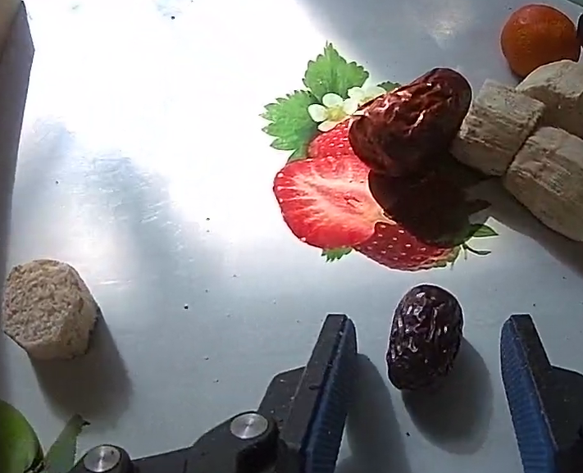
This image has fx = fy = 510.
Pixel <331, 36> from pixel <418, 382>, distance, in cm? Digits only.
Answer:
13.6
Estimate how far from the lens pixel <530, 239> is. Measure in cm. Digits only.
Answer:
14.1
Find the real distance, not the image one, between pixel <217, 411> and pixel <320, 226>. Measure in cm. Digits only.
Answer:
6.0
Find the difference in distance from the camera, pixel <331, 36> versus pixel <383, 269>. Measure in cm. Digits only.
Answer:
4.7
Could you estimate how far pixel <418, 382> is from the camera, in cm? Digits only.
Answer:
11.3
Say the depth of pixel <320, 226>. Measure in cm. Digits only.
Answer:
14.8
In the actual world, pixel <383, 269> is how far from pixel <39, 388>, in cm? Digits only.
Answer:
10.6
